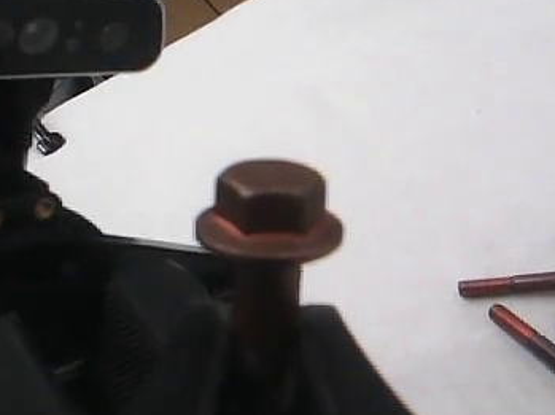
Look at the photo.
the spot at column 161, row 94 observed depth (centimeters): 65
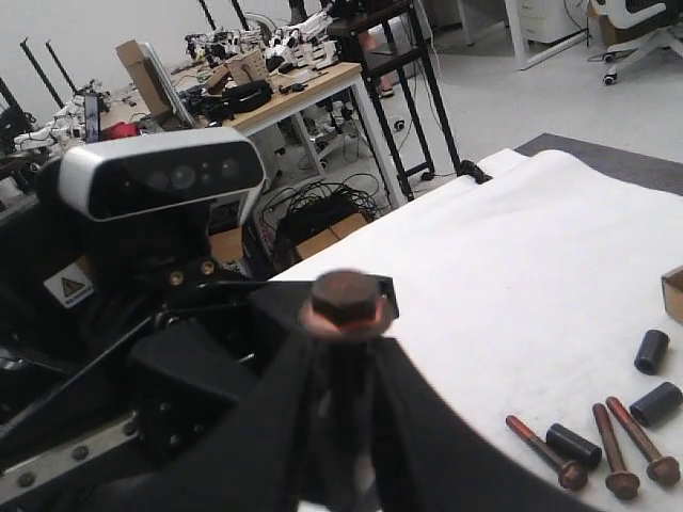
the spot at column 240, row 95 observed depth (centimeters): 183
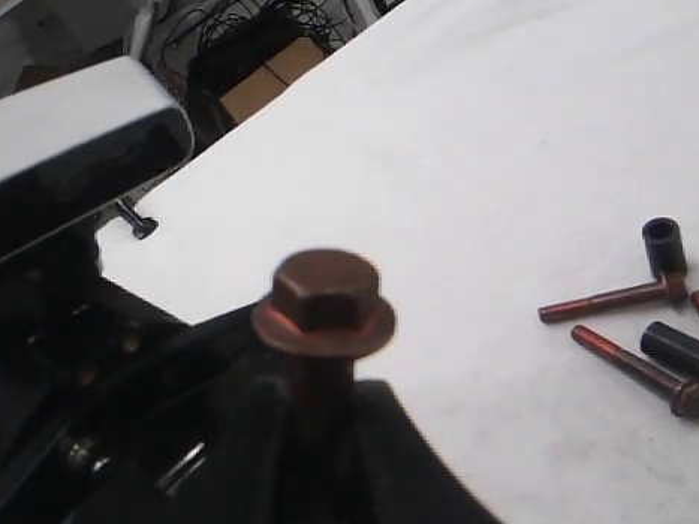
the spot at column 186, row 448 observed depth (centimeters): 19
